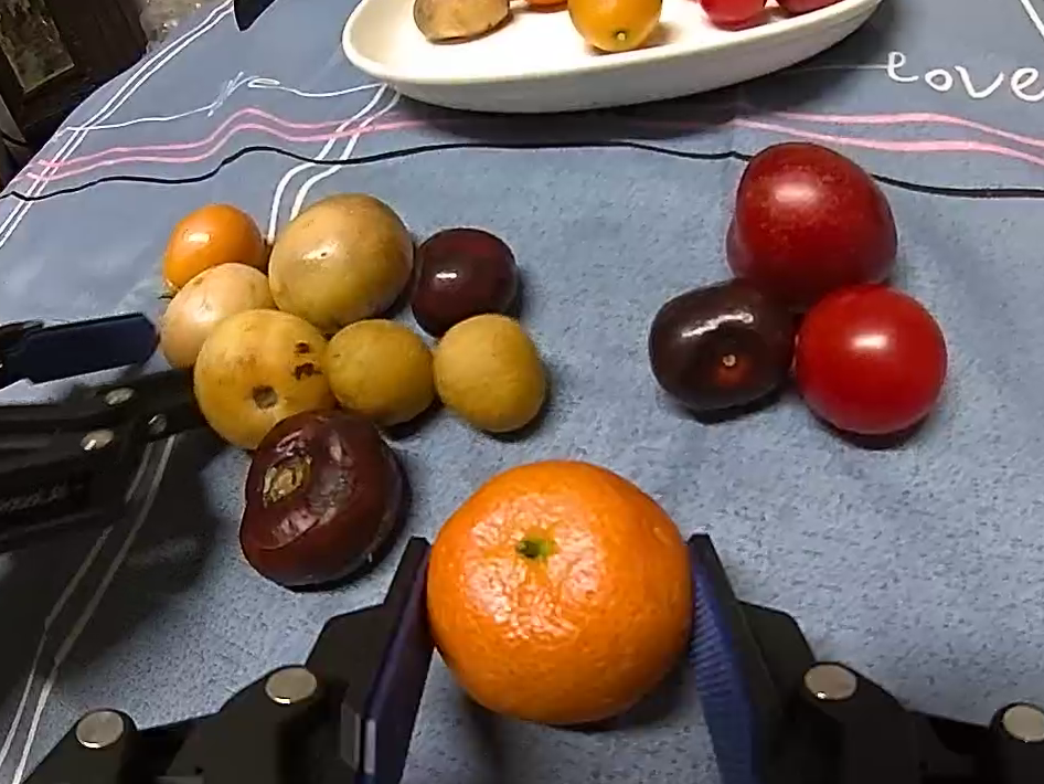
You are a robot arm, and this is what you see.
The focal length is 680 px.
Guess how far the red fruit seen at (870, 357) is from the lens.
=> It's about 12.2 centimetres away.
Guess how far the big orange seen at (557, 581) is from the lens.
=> It's about 9.6 centimetres away.
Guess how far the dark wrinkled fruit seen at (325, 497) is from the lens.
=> It's about 13.8 centimetres away.
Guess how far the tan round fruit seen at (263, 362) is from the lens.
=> It's about 15.6 centimetres away.
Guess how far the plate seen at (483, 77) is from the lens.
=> It's about 20.0 centimetres away.
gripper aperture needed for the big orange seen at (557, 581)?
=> I'd put it at 4.2 centimetres.
